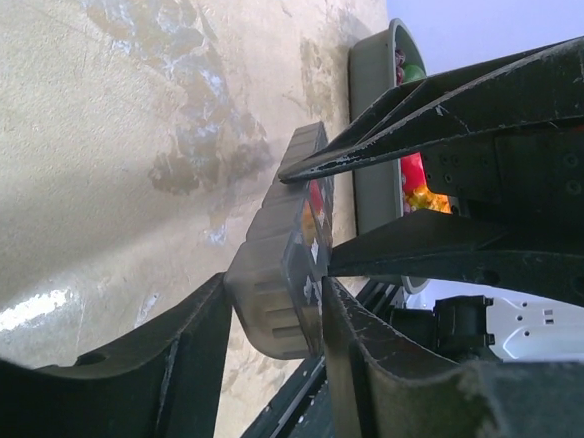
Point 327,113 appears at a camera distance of 0.426 m.
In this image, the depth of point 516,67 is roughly 0.121 m.
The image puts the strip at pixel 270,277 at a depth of 0.118 m.
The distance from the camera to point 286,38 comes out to 0.350 m.
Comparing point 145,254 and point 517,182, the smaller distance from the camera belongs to point 517,182.
